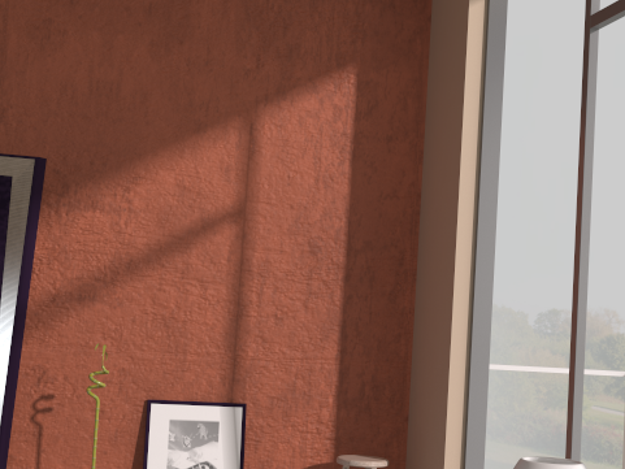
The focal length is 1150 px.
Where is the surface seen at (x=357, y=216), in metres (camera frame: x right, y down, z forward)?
(0.22, -0.09, 5.64)

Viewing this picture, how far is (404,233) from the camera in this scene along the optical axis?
568 centimetres

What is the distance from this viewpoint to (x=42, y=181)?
4.99 metres

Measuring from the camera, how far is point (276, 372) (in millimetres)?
5510

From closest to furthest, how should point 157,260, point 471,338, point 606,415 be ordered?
point 471,338 → point 157,260 → point 606,415

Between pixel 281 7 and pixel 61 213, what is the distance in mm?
1448

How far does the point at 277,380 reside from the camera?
217 inches

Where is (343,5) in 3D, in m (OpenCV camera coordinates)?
(0.16, -1.13, 5.68)

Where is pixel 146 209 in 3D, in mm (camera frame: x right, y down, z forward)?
(-776, -116, 5428)

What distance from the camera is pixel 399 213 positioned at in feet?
18.6

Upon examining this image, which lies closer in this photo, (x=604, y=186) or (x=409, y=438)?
(x=409, y=438)

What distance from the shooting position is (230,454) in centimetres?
539

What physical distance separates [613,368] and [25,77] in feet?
58.5

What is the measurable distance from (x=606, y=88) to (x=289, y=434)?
17.9m

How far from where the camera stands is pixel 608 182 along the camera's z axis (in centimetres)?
2181

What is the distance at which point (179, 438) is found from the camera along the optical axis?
17.6 ft

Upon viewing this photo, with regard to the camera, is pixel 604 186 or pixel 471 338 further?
pixel 604 186

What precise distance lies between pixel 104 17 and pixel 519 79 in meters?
18.3

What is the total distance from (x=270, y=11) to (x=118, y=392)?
196 centimetres

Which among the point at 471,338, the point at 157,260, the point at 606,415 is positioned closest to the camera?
the point at 471,338

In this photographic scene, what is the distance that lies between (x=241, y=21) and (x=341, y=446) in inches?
82.8

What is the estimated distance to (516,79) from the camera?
2287 cm
